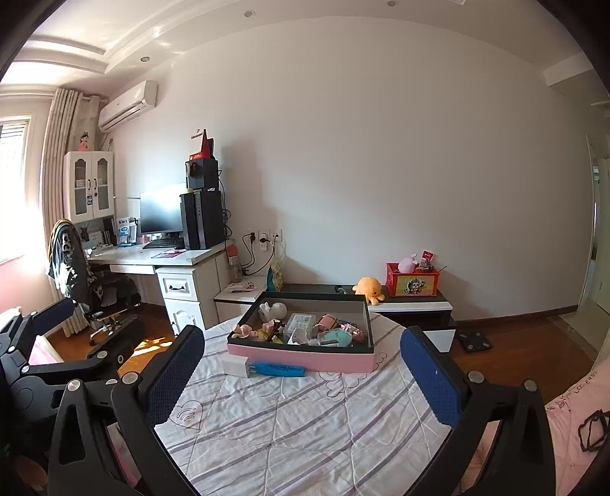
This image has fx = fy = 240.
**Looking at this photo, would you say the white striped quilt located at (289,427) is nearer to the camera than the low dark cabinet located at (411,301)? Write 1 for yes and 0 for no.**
1

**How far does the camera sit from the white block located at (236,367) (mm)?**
387 millimetres

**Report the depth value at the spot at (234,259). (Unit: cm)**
159.4 centimetres

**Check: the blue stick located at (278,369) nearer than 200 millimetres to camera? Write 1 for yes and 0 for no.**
0

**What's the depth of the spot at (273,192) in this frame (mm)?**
1559 millimetres

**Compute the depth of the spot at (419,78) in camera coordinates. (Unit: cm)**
115.6 centimetres

